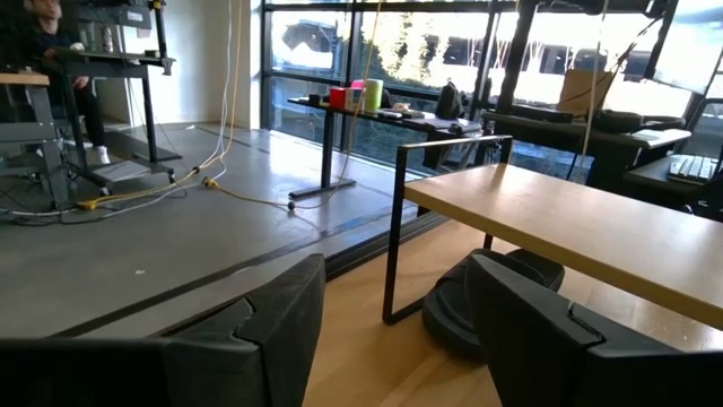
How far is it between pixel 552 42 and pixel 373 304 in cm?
256.6

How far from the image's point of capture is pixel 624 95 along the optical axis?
1031mm

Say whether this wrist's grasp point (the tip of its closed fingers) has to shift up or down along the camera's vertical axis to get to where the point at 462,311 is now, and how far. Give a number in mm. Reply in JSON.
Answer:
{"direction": "down", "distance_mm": 94}

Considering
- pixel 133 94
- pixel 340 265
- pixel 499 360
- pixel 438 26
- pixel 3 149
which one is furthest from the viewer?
pixel 133 94

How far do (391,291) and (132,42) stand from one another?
123.62 inches

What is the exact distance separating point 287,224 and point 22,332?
1.466 meters

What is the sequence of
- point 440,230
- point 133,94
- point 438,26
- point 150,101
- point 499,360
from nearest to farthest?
point 499,360
point 440,230
point 150,101
point 438,26
point 133,94

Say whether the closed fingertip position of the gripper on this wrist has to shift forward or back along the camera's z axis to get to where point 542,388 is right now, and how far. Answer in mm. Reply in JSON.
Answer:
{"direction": "back", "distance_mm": 41}

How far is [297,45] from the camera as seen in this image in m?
4.561

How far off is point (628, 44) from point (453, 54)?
104.79 inches

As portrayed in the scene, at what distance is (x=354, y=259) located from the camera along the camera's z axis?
0.474 meters

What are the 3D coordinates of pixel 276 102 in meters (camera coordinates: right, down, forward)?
(-1.198, -1.418, 4.921)

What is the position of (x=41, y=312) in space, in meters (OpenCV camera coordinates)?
(-1.366, 0.443, 1.526)

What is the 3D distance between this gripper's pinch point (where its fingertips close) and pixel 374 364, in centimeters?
24.8

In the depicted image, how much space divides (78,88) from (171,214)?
49.26 inches

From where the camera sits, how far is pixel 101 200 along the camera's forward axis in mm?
2531

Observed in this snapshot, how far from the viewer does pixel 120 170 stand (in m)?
2.869

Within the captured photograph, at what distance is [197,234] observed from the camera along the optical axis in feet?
7.594

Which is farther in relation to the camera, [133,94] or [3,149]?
[133,94]

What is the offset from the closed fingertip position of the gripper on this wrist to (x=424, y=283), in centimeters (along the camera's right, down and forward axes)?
(6.4, 7.5, 34.8)

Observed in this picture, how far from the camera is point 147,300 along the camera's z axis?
167.7 centimetres

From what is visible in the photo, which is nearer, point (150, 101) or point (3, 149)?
point (3, 149)

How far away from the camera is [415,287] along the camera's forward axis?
17.57 inches

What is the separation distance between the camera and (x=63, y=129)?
8.678 ft

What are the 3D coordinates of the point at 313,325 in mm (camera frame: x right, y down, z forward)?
(-12, 28, 88)

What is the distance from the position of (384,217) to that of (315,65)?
2.526 meters

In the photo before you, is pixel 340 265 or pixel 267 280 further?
pixel 267 280
